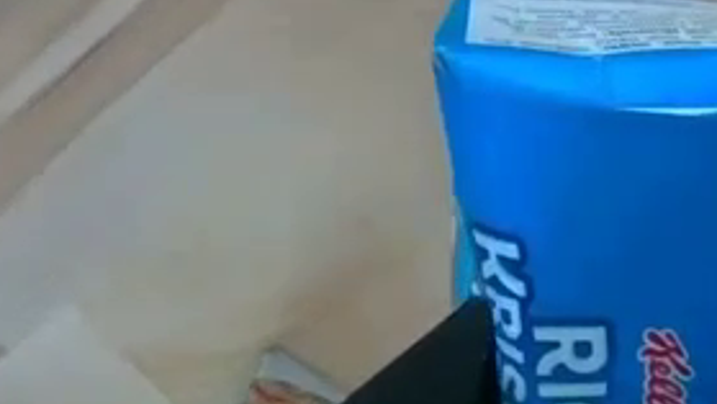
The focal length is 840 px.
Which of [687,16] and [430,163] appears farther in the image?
[430,163]

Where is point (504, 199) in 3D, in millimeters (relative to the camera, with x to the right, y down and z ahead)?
(14, 0, 77)

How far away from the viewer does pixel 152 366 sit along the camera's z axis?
24.8 cm

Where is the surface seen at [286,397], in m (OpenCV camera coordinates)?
(-0.017, 0.051, 0.225)

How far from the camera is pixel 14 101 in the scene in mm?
227

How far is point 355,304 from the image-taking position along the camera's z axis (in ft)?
0.764

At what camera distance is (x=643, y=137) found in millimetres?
70

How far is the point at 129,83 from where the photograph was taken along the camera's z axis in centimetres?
22.1

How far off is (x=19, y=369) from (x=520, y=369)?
206mm

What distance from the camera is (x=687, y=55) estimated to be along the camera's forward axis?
7.5 cm

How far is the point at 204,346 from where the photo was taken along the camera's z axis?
9.60 inches

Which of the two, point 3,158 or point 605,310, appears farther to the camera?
point 3,158

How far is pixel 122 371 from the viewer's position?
0.250m

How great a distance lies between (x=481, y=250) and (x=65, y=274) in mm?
183

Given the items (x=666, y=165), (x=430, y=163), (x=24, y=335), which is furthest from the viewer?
(x=24, y=335)

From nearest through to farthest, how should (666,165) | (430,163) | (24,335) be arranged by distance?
1. (666,165)
2. (430,163)
3. (24,335)

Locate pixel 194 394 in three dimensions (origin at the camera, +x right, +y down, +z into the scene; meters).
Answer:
(-0.044, 0.054, 0.250)

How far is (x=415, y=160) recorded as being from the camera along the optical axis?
0.217m

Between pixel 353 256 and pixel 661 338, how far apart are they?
0.155m

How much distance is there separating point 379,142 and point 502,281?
5.49 inches

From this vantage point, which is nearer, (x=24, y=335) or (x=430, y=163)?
(x=430, y=163)

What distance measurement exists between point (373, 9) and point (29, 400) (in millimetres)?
148
